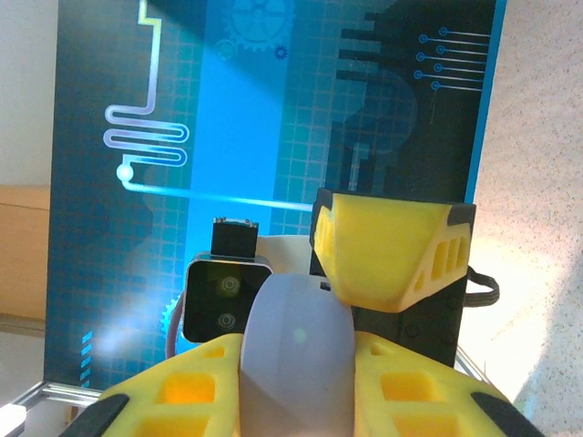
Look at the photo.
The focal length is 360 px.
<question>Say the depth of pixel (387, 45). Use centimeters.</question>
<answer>75.2 cm</answer>
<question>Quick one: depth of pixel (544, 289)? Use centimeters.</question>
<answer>45.4 cm</answer>
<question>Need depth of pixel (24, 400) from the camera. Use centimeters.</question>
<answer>85.5 cm</answer>
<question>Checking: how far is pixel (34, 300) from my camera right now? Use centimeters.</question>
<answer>189.5 cm</answer>
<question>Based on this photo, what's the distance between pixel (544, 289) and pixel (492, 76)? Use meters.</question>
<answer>0.470 m</answer>
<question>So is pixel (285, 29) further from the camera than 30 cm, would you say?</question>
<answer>yes</answer>
